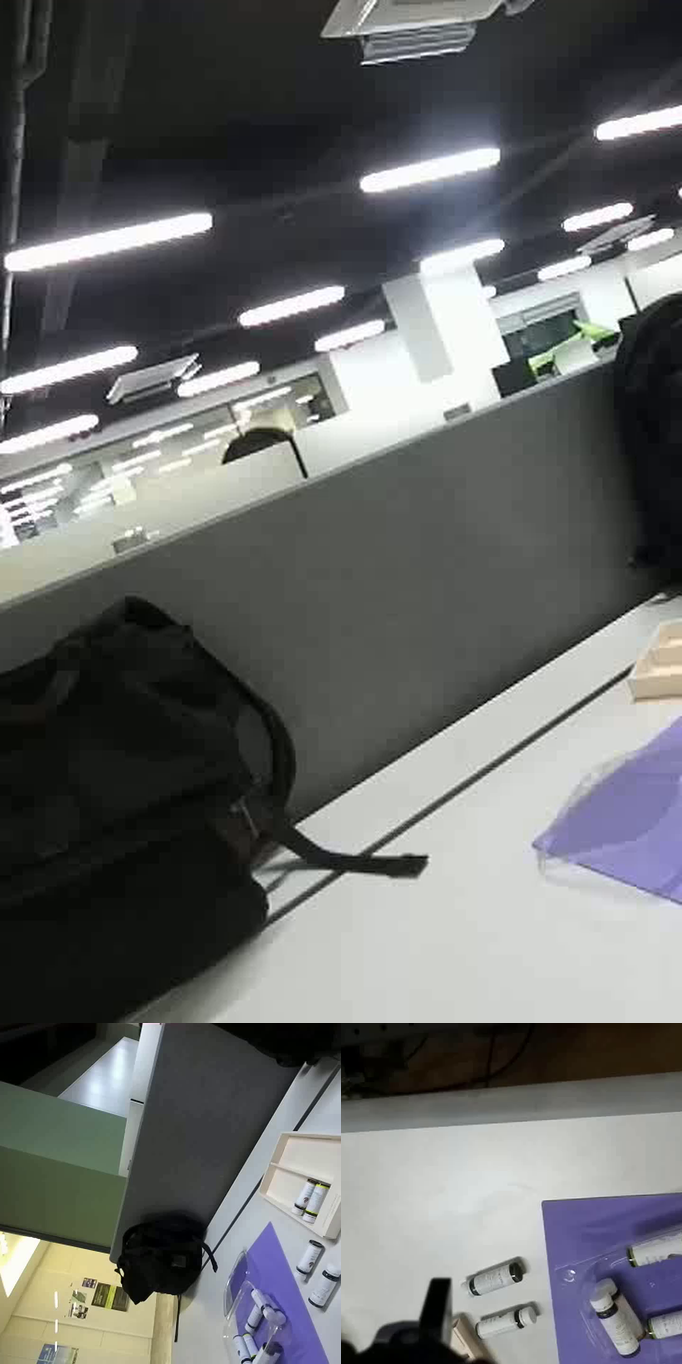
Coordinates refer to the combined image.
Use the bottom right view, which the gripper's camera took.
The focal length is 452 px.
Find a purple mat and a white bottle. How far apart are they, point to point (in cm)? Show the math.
Purple mat: pixel (583, 1233), depth ≈ 50.6 cm
White bottle: pixel (501, 1323), depth ≈ 56.5 cm
Gap in the image plane ≈ 14.3 cm
Depth gap = 56.5 − 50.6 = 5.9 cm
Distance = √(gap in the image plane² + depth gap²) = √(14.3² + 5.9²) = 15.5 cm
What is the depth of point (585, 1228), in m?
0.50
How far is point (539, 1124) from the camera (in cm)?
47.3
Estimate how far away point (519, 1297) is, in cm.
56.6
